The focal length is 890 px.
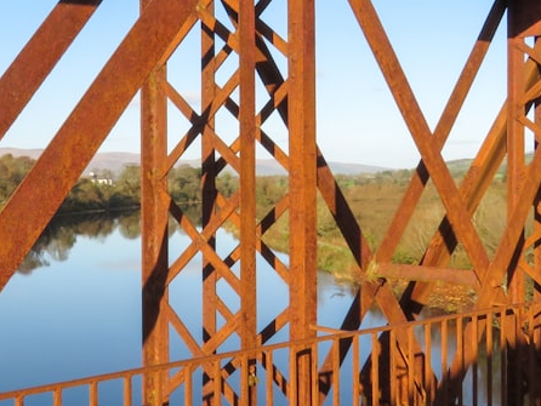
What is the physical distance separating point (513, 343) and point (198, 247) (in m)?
2.18

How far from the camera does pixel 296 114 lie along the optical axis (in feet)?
13.5

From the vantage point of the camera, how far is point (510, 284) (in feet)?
22.4

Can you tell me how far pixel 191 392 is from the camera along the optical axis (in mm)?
3690

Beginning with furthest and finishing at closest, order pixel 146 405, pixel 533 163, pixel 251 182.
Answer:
pixel 533 163 → pixel 146 405 → pixel 251 182

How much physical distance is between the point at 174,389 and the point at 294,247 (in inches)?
46.7

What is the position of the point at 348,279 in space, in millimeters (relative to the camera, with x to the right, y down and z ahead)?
(2720, 2677, 31530)

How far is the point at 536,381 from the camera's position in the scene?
5716 millimetres

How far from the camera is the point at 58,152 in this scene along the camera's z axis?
3.20 meters

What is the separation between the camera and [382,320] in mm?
22318

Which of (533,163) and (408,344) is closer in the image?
(408,344)

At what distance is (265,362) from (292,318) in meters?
0.25

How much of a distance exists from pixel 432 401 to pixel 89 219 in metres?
73.1

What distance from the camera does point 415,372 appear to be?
201 inches

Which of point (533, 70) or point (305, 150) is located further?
point (533, 70)

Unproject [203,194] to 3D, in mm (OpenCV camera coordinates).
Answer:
(-381, -49, 4967)

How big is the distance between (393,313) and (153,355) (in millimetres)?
1454

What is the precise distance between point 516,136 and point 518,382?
2026 mm

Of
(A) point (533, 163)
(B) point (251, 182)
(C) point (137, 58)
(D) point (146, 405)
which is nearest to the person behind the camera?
(C) point (137, 58)

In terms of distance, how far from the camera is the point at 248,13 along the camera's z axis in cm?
412

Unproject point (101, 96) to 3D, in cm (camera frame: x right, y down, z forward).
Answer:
(-64, -41, 333)

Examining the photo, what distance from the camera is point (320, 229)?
39.7 meters

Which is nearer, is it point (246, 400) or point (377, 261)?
point (246, 400)
